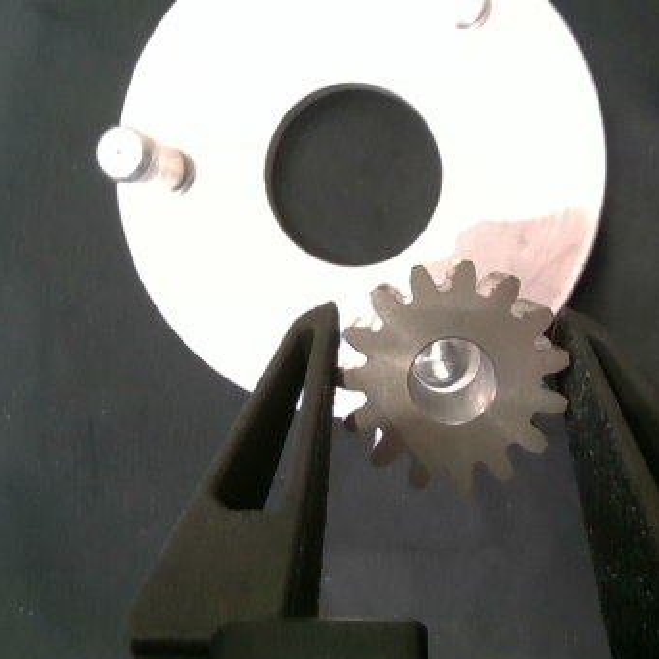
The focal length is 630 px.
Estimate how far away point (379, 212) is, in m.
0.179
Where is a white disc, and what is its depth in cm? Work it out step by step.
Location: (494, 83)
Edge pixels: (120, 195), (602, 195)
Span in the image = 602 - 120 = 482 px
Real span ≈ 13.5 cm
Distance = focal length · real span / span in the image = 630 · 13.5 / 482 = 17.6 cm
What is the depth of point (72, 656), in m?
0.207
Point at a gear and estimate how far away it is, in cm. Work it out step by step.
Location: (456, 421)
Edge pixels: (450, 474), (460, 263)
Span in the image = √((460 - 450)² + (474 - 263)²) = 211 px
Real span ≈ 3.6 cm
Distance = focal length · real span / span in the image = 630 · 3.6 / 211 = 10.7 cm
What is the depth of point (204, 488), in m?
0.077
